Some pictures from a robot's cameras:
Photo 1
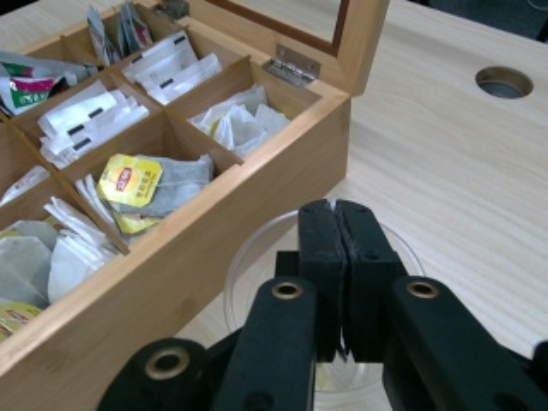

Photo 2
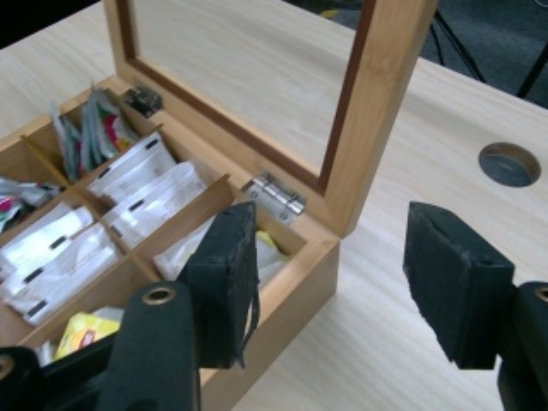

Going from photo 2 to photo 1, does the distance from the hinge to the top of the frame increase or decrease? decrease
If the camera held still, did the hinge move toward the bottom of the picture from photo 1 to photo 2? yes
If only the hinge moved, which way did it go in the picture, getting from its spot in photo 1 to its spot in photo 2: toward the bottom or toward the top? toward the bottom
